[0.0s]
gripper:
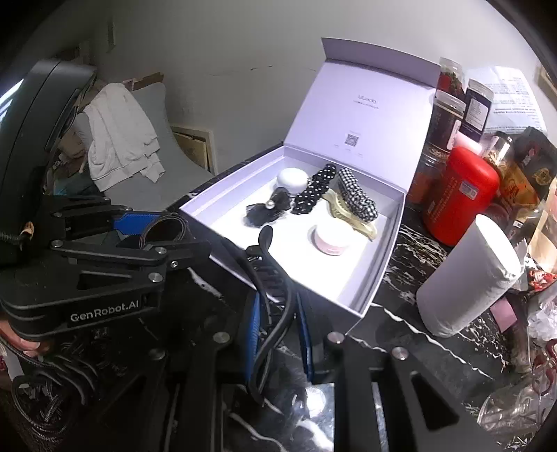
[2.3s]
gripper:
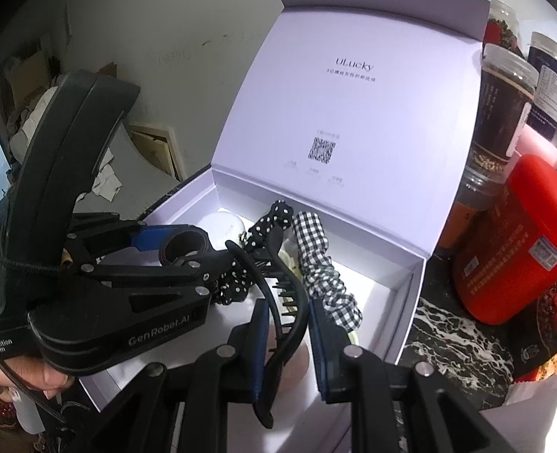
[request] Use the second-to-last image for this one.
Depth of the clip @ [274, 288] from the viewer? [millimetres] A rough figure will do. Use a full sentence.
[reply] By my estimate, the clip @ [274, 288] is 137 millimetres from the camera.
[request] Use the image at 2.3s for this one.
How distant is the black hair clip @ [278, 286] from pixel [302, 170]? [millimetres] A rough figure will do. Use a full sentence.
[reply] The Euclidean distance from pixel [302, 170] to the black hair clip @ [278, 286] measures 100 millimetres.
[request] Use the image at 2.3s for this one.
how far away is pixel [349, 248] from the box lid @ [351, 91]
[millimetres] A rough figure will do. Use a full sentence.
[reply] The 3D distance between the box lid @ [351, 91] and pixel [349, 248] comes to 134 millimetres.
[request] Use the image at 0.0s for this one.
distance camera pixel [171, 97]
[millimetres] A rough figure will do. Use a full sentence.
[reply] Along the camera's viewing axis, pixel [171, 97] is 804 millimetres out.
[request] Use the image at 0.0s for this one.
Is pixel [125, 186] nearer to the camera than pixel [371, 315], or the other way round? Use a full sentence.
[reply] Depth-wise, of pixel [371, 315] and pixel [125, 186], the nearer is pixel [371, 315].
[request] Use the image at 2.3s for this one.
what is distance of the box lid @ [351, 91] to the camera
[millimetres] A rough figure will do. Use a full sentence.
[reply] Looking through the camera, the box lid @ [351, 91] is about 169 millimetres away.
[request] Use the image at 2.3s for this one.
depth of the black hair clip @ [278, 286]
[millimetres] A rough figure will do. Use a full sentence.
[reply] The depth of the black hair clip @ [278, 286] is 139 millimetres.
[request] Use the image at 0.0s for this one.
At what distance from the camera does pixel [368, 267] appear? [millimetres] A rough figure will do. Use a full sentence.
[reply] Pixel [368, 267] appears at a camera distance of 248 millimetres.
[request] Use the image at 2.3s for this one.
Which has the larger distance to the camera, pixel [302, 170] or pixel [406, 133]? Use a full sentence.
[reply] Of pixel [302, 170] and pixel [406, 133], the one with the larger depth is pixel [302, 170].
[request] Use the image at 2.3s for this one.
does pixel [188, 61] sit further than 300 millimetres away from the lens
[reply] yes
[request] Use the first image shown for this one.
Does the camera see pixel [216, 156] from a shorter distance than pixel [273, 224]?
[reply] no
